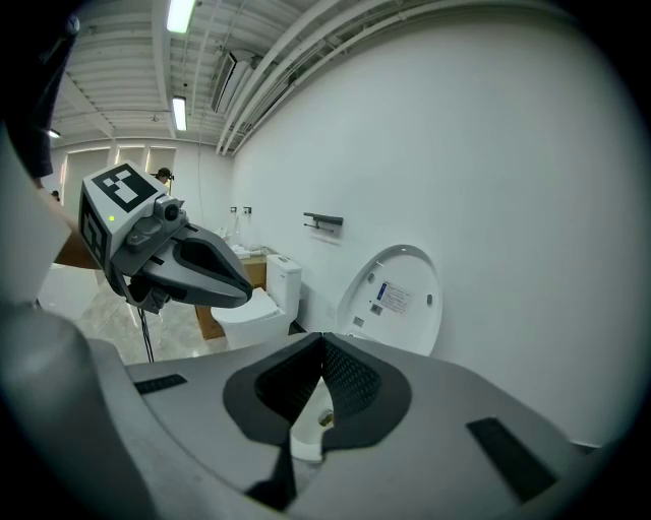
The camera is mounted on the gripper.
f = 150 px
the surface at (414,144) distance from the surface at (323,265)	90.8 cm
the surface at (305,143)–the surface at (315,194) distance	54.6 cm
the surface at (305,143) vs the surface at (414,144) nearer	the surface at (414,144)
